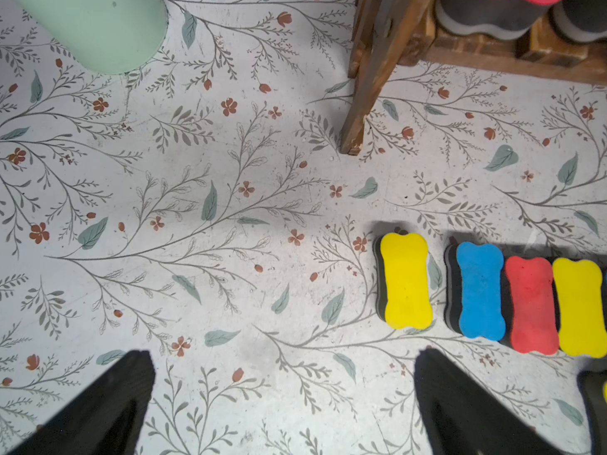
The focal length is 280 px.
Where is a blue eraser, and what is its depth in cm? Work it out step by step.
Pixel: (480, 260)
Edge pixels: (461, 292), (500, 291)
Span in the image = √((500 − 461)² + (292 − 291)²) = 39 px
Physical span ≈ 3.1 cm
Distance = focal length × physical span / span in the image = 280 × 3.1 / 39 = 22.3 cm
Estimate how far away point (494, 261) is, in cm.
22.8
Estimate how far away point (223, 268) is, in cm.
25.0
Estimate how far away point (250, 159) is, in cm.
26.5
